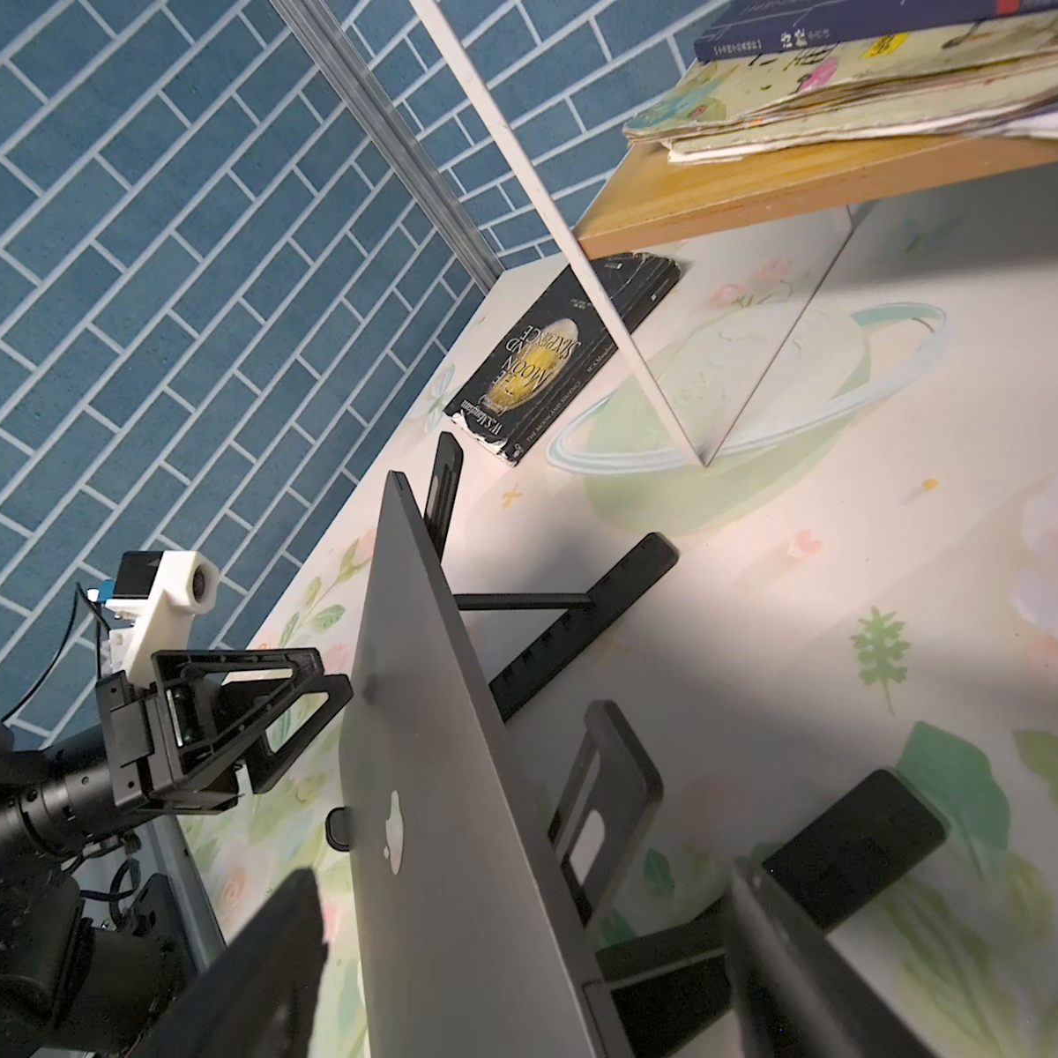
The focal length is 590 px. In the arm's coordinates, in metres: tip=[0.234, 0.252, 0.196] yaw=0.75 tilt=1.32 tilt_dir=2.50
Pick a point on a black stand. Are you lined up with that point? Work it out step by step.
Black stand: pixel (567, 630)
Where the gripper would land if lowered straight down: (836, 1056)
Offset right in the picture ≈ -0.085 m
Offset up in the picture ≈ 0.205 m
Picture right, in the arm's axes = (cos(yaw), sin(yaw)) = (cos(0.75), sin(0.75)) = (0.732, 0.682)
Picture up, in the arm's axes = (-sin(yaw), cos(yaw)) = (-0.682, 0.732)
Move = offset right · picture right + offset up · picture up = -0.085 · (0.732, 0.682) + 0.205 · (-0.682, 0.732) = (-0.202, 0.092) m
Goal = tip + move = (0.234, 0.252) + (-0.202, 0.092) = (0.032, 0.344) m
Length of the move = √((-0.202)² + 0.092²) = 0.222 m
Lined up (within 0.02 m)? 0.222 ≥ 0.02, so no
